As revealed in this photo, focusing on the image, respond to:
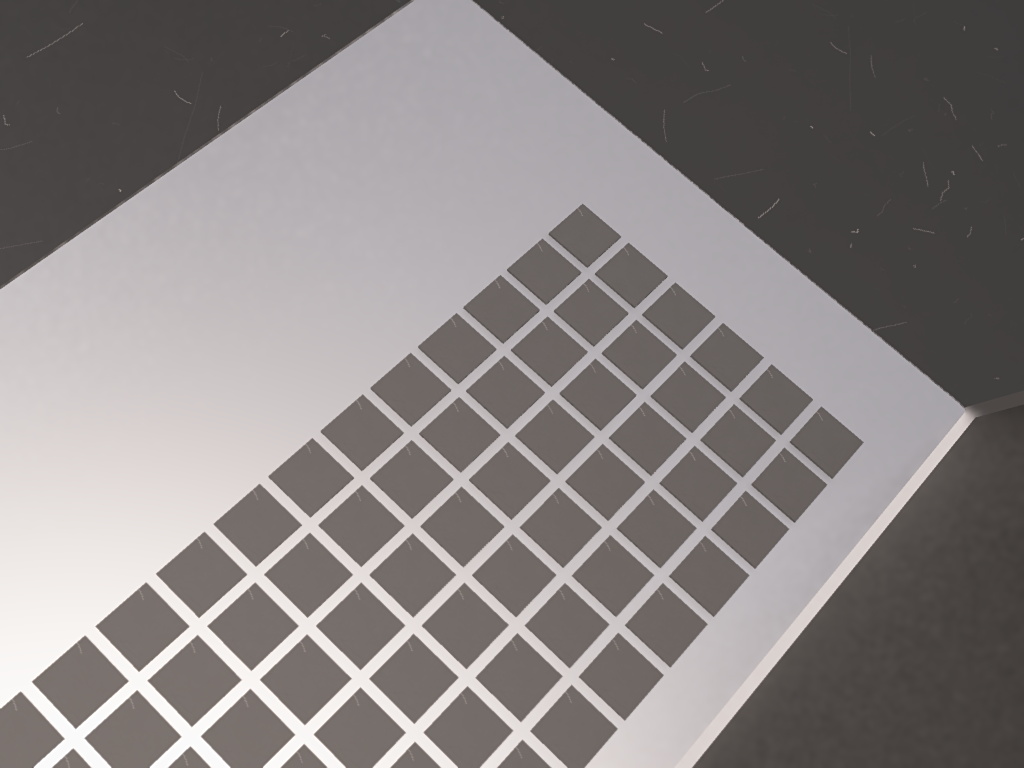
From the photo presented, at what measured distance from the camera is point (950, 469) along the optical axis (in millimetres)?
343

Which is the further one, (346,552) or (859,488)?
(859,488)

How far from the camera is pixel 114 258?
1.148 ft

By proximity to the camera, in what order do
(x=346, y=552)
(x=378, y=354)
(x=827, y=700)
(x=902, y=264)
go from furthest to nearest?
(x=902, y=264)
(x=378, y=354)
(x=346, y=552)
(x=827, y=700)

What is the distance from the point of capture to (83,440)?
12.81 inches

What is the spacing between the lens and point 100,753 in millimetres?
292

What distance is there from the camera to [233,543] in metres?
0.319

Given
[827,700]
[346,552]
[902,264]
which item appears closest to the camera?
[827,700]

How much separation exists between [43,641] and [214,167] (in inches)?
5.75

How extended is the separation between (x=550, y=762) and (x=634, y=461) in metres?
0.086

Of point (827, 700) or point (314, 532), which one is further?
point (314, 532)

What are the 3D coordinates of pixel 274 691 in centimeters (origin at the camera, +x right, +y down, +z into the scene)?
(-5.8, 7.6, 30.4)

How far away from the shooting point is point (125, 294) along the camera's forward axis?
346 mm

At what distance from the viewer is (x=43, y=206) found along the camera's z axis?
14.46 inches

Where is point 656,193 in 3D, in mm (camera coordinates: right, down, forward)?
(46, -60, 390)

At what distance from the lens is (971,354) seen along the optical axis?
397 mm

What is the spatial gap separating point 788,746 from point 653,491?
0.086 meters

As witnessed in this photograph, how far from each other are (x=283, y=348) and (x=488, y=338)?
0.058m

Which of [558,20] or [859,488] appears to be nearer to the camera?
[859,488]

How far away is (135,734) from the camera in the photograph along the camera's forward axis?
0.295 m

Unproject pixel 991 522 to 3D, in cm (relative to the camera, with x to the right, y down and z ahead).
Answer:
(11.6, 3.4, 29.9)

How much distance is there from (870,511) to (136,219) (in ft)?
0.744

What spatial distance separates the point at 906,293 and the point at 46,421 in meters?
0.266
